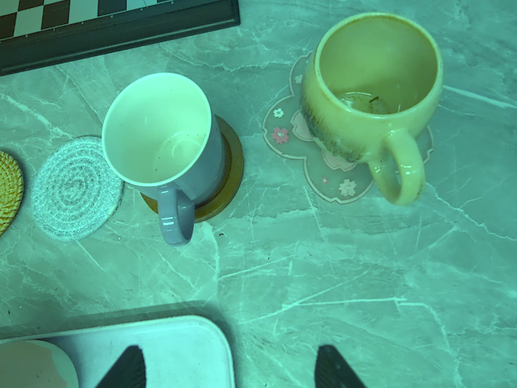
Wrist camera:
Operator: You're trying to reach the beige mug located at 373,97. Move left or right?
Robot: right
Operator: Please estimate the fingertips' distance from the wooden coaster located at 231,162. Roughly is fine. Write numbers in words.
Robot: twenty-three centimetres
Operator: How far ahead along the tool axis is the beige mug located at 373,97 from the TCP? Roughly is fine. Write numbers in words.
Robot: twenty-four centimetres
